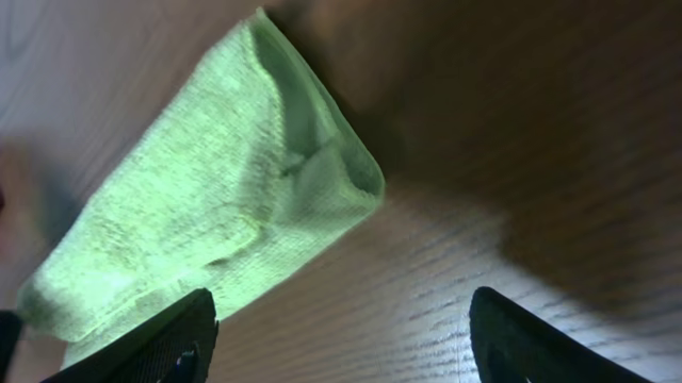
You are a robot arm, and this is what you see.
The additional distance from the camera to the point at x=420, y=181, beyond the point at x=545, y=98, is 2.3 cm.
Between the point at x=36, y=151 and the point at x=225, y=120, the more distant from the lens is the point at x=36, y=151.
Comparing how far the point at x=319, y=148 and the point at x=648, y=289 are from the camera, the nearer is the point at x=648, y=289.
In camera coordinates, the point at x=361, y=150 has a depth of 13.3 cm.
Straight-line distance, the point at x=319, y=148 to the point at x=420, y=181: 4.0 cm.
